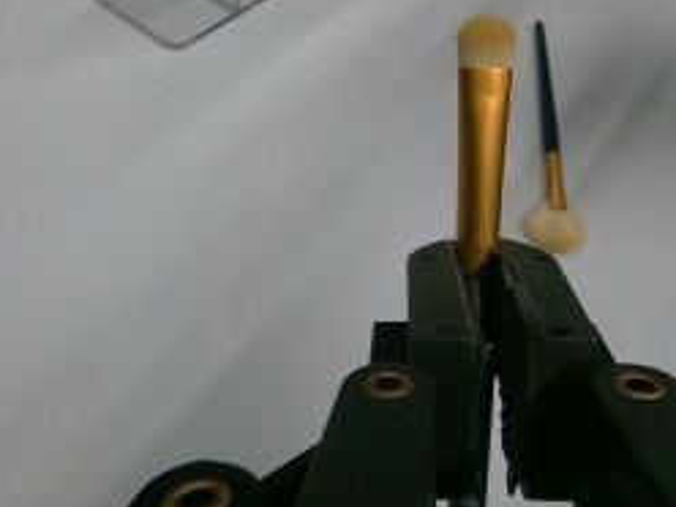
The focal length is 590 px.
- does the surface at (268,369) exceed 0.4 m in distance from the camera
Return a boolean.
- False
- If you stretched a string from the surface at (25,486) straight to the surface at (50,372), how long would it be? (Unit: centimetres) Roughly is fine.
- About 4 cm.
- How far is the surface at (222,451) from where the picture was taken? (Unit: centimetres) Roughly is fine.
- About 21 cm.
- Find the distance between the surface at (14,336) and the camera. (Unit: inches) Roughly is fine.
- About 9 in.
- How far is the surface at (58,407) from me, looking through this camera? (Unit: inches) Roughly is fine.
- About 8 in.
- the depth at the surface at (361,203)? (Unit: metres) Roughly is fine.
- About 0.26 m.
